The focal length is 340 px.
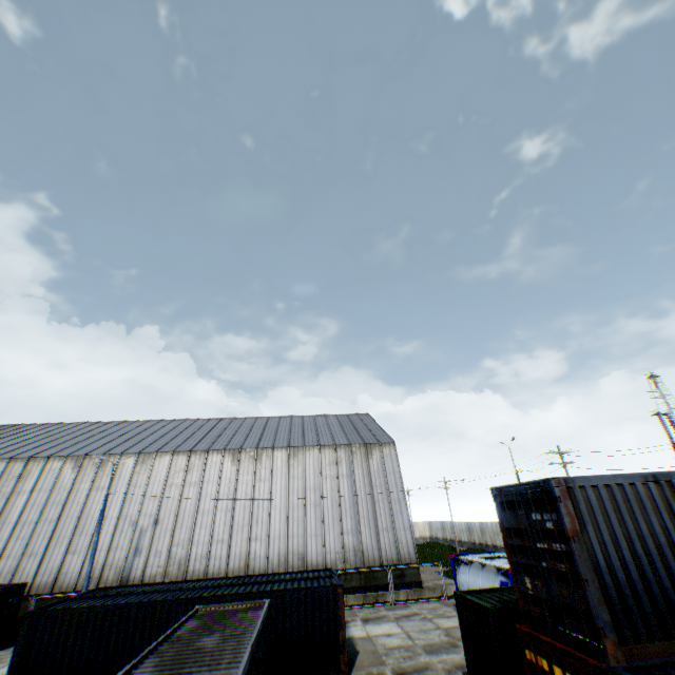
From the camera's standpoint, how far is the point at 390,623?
18.9 metres

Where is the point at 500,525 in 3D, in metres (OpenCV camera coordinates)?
(4.32, 4.99, 8.95)

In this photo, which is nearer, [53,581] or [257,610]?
[257,610]

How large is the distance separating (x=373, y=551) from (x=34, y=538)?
83.4 ft

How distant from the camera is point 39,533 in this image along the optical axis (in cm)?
2528

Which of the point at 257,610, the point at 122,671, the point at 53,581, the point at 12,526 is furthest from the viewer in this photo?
the point at 12,526

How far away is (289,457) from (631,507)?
2674cm

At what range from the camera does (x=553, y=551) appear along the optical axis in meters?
7.20

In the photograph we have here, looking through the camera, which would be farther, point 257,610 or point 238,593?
point 238,593

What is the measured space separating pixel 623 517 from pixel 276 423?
3610 cm

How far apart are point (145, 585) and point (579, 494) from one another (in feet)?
67.9

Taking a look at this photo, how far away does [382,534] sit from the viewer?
27109 millimetres

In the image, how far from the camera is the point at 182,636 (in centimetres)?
909

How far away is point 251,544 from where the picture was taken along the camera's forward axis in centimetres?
2591

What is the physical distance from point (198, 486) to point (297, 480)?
27.1 ft

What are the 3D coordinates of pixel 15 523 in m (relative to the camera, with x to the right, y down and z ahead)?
(-24.39, 14.09, 25.55)

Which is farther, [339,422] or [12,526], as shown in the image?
[339,422]

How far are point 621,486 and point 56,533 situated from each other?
3468cm

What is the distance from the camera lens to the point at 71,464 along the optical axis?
28.6 metres

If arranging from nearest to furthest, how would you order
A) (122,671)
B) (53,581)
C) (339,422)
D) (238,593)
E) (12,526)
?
1. (122,671)
2. (238,593)
3. (53,581)
4. (12,526)
5. (339,422)

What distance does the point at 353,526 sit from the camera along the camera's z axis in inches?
1075

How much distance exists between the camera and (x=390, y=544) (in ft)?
87.5

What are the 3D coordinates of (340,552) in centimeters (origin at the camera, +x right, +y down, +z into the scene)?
(20, 1657, 2606)
